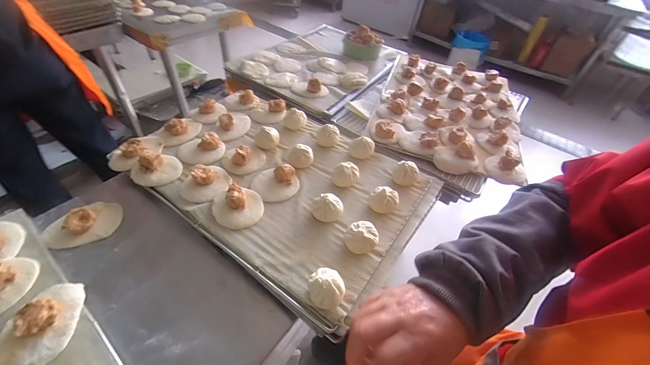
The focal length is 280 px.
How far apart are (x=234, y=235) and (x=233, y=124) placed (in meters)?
0.312

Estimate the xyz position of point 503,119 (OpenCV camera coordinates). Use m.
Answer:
(0.482, -0.171, 0.761)

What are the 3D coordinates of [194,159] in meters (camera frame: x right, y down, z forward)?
(-0.284, -0.050, 0.614)

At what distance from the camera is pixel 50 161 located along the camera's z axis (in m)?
1.368

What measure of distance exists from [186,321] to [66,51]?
0.996m

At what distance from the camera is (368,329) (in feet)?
0.826

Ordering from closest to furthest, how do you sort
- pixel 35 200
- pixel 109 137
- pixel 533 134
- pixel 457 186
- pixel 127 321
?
pixel 127 321
pixel 457 186
pixel 35 200
pixel 109 137
pixel 533 134

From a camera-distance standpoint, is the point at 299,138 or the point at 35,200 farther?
the point at 35,200

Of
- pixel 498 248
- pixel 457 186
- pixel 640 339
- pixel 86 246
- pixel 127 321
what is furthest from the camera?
pixel 457 186

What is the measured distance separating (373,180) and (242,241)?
0.299m

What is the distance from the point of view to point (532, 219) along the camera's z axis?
0.318 meters

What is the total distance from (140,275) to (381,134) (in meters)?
0.571

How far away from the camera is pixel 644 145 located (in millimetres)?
270

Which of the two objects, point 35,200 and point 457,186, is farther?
point 35,200

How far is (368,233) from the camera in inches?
18.61

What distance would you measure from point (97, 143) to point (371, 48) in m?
1.107

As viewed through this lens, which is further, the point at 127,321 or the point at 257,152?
the point at 257,152

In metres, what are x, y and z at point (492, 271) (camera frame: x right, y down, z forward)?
(0.163, 0.087, 0.276)

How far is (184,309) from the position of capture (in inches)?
17.13

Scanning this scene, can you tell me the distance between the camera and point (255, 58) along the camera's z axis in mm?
937

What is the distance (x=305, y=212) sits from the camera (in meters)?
0.536

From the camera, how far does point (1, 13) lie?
0.686 m

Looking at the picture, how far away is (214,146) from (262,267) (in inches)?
12.46
